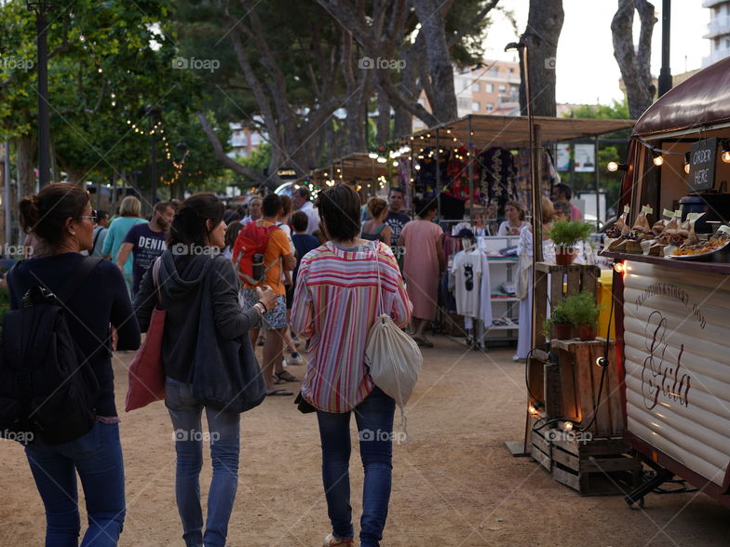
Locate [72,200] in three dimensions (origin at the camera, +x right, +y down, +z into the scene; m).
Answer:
(-1.10, -0.27, 3.63)

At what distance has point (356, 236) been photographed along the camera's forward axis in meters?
4.75

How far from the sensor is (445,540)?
203 inches

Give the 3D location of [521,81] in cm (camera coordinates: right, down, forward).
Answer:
(203, -249, 1259)

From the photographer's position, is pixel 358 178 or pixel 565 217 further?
pixel 358 178

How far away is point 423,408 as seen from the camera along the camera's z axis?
28.4ft

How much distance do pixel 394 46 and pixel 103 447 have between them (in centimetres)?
1981

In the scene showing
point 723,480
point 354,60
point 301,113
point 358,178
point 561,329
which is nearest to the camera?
point 723,480

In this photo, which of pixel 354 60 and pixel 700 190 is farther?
pixel 354 60

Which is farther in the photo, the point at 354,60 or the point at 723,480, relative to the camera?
the point at 354,60

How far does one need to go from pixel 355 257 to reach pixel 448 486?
85.3 inches

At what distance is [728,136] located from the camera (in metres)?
5.43

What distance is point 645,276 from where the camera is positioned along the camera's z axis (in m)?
5.50

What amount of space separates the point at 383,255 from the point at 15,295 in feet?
5.77

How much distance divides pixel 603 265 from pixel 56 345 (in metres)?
9.02

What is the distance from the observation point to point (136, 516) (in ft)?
18.3

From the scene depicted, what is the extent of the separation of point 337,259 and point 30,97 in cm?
1861

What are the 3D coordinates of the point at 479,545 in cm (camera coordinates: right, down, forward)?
(59, 142, 506)

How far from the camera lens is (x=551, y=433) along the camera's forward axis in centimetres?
631

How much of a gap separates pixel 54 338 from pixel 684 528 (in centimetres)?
355

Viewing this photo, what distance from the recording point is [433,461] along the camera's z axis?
6.78 m

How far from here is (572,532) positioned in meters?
5.23

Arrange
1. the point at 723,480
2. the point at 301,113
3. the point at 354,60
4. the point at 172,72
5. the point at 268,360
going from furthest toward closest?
the point at 301,113, the point at 354,60, the point at 172,72, the point at 268,360, the point at 723,480
